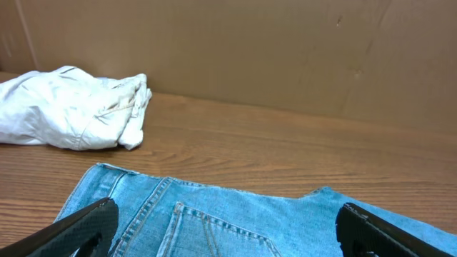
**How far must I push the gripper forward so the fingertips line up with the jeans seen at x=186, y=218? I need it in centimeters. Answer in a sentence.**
Along the tool axis, the jeans seen at x=186, y=218 sits beyond the tool tip by 12.7 cm.

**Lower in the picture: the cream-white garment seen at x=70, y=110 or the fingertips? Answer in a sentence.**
In the picture, the fingertips appear lower than the cream-white garment seen at x=70, y=110.

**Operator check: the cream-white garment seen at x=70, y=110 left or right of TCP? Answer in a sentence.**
For alignment with the cream-white garment seen at x=70, y=110, the direction of travel is left.

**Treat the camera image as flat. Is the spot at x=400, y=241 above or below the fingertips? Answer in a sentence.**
The spot at x=400, y=241 appears below the fingertips in the camera image.

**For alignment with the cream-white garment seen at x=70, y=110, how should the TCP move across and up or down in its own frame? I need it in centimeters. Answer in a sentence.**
The sideways and vertical offset from the gripper's axis to the cream-white garment seen at x=70, y=110 is 25.1 cm left and 6.0 cm down.

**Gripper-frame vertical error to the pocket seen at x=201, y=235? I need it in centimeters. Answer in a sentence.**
For the arm to point straight at the pocket seen at x=201, y=235, its up/down shift in the gripper's frame is 14.5 cm down.

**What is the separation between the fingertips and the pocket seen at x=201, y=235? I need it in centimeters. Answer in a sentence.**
Measured at the fingertips, my distance to the pocket seen at x=201, y=235 is 18.2 cm.

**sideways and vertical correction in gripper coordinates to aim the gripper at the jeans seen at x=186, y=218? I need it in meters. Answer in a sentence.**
The sideways and vertical offset from the gripper's axis to the jeans seen at x=186, y=218 is 0.051 m left and 0.142 m down.

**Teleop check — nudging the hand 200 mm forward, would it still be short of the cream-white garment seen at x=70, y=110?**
Yes.

